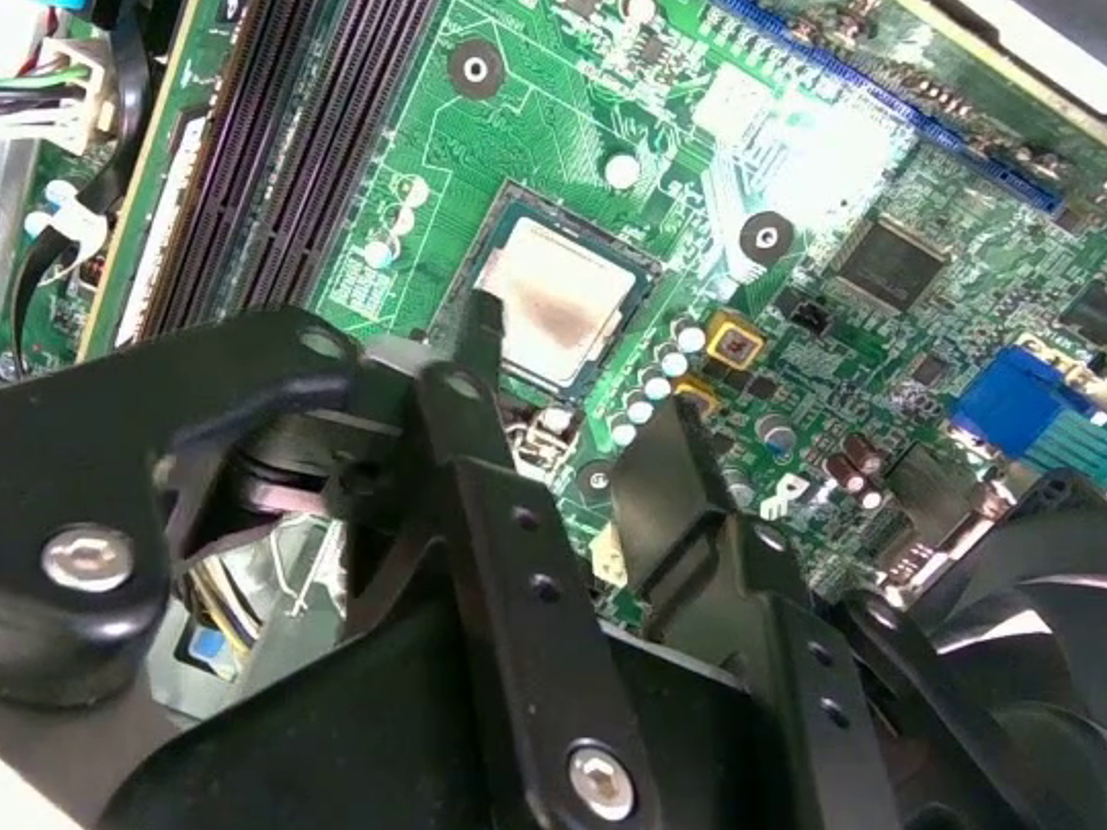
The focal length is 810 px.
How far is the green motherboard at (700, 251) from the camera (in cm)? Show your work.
Physical size ≈ 15.3 cm
Edge pixels: (410, 70), (946, 404)
Size in pixels = √((946 − 410)² + (404 − 70)²) = 632 px
Depth = focal length × physical size ÷ size in pixels = 810 × 15.3 ÷ 632 = 19.6 cm
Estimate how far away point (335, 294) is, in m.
0.20
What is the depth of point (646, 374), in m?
0.20
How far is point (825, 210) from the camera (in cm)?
18.4
